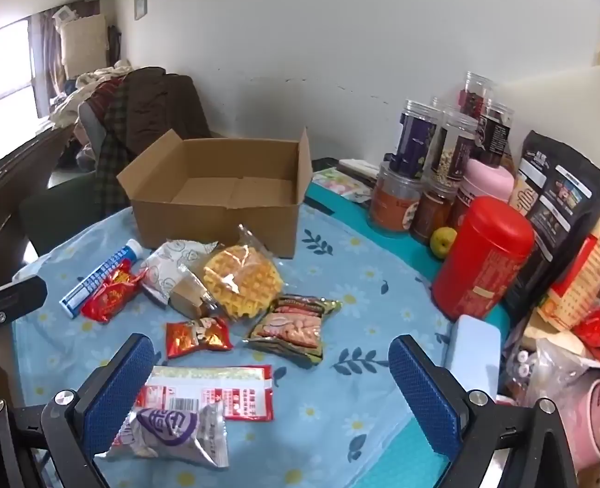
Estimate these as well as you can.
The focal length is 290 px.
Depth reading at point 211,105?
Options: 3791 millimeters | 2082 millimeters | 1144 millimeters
1144 millimeters
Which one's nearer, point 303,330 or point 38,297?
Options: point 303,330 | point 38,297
point 38,297
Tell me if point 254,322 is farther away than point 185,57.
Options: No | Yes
No
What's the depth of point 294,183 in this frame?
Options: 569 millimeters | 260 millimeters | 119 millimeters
569 millimeters
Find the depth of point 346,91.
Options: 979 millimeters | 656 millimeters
656 millimeters
